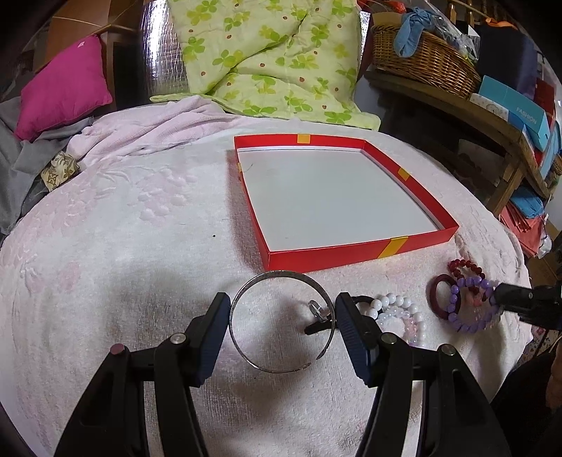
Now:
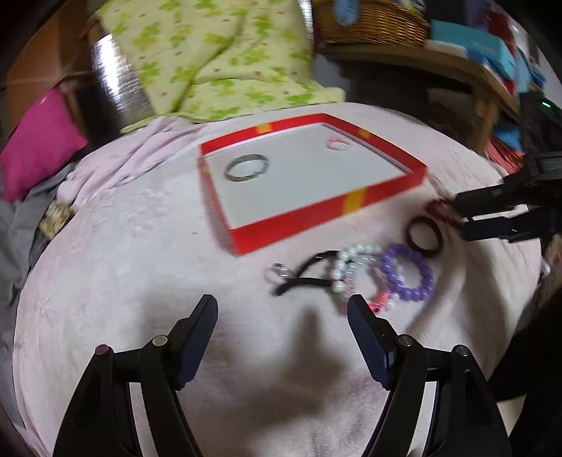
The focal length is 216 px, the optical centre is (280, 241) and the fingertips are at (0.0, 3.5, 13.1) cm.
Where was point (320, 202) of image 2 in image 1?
[363, 243]
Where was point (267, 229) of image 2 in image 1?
[307, 259]
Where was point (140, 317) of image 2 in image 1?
[138, 323]
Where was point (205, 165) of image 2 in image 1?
[237, 160]
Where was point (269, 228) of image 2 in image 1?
[310, 258]
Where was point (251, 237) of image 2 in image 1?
[288, 264]
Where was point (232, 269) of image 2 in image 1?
[255, 292]
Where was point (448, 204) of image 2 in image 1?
[468, 266]
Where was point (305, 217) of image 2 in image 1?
[345, 254]
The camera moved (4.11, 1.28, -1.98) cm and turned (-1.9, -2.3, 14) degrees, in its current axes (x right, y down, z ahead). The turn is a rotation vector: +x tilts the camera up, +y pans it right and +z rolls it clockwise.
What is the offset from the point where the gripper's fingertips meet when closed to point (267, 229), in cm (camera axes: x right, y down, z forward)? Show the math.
In image 1: (307, 259)
Lens distortion: small
Corrected for the turn = (307, 259) rotated by (1.9, 2.3, -14) degrees = (318, 244)
Shift in x = 318 - 267 = 51 px
Pixels from centre = 318 - 280 = 38 px
Depth = (focal length * move right - pixels from centre * move ahead) / shift = (216 * 4.11 - 38 * (-1.98)) / 51 = (887.76 - (-75.24)) / 51 = 963 / 51 = 18.9 cm
Right of the camera = (x - centre x) * depth / focal length = (267 - 280) * 18.9 / 216 = -1.1 cm
Down from the camera = (y - centre y) * depth / focal length = (229 - 241) * 18.9 / 216 = -1.0 cm
Offset = (right, down, depth) - fingertips = (-1.1, -1.0, 18.9) - (0.0, 3.5, 13.1) = (-1.1, -4.5, 5.8) cm
Would the fingertips close on that exact spot? no
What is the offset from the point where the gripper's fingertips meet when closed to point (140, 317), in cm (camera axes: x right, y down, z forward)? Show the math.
In image 1: (138, 323)
Lens distortion: too large to triangulate
Estimated depth ~ 16.1 cm
Right of the camera ~ -13.0 cm
Down from the camera ~ 7.1 cm
Offset = (right, down, depth) - fingertips = (-13.0, 7.1, 16.1) - (0.0, 3.5, 13.1) = (-13.0, 3.6, 3.0) cm
Would the fingertips close on that exact spot? no
